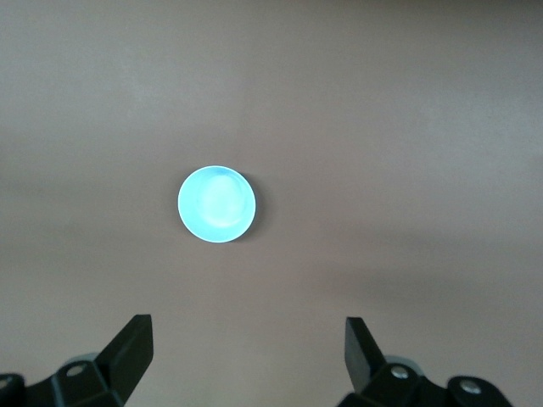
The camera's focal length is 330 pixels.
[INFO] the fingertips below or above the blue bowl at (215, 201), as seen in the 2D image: below
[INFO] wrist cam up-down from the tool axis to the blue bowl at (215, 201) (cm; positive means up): +2
